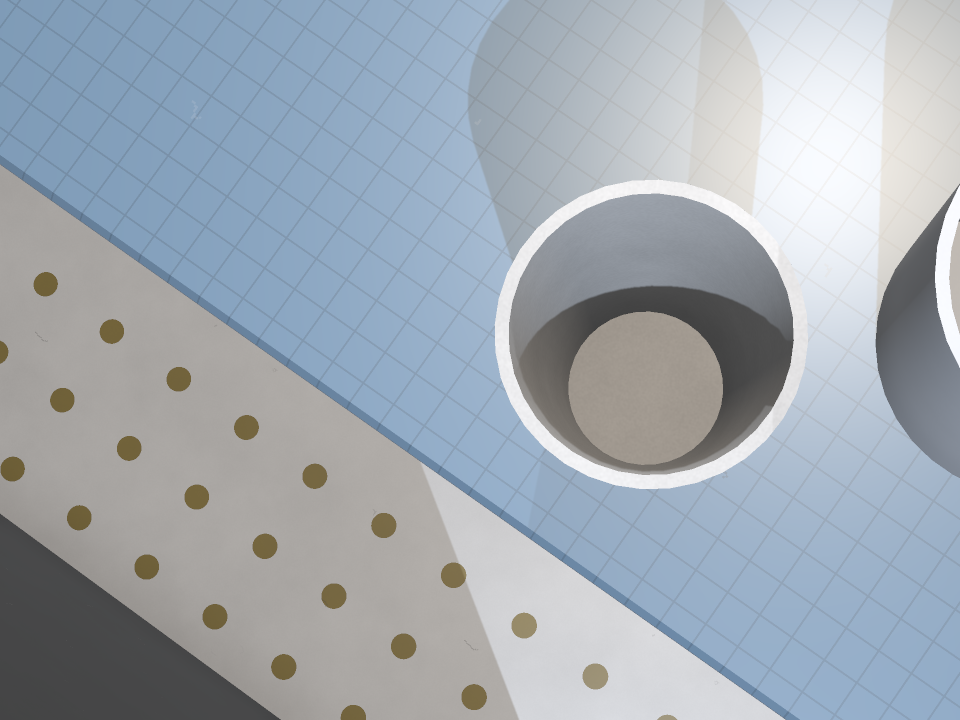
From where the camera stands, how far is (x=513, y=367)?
0.444 meters

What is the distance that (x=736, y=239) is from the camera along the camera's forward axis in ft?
1.490

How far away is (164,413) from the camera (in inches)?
51.48

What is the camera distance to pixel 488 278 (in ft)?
1.825

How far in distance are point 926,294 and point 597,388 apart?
115 mm

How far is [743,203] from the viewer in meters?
0.554

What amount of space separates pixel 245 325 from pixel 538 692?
2.456 ft

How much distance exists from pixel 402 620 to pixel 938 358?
0.853 meters

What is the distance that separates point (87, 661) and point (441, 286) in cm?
54.4

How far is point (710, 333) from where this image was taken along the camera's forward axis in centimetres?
53.7

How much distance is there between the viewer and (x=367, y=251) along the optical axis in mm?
559

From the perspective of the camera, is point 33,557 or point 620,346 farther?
point 33,557

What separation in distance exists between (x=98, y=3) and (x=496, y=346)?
0.194 m

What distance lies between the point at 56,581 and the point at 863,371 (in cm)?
75.5

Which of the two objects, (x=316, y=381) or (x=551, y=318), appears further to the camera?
(x=316, y=381)

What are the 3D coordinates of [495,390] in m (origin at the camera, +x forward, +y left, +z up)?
(0.552, -0.004, -0.008)

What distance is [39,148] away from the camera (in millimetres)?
569

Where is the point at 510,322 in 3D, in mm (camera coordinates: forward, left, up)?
(446, -7, 8)

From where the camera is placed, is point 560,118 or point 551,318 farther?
point 560,118

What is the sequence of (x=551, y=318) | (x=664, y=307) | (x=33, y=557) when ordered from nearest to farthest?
(x=551, y=318), (x=664, y=307), (x=33, y=557)

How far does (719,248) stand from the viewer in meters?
0.469

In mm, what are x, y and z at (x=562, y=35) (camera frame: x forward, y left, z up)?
(563, -22, 88)

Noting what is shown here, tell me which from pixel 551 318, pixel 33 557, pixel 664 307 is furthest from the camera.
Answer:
pixel 33 557
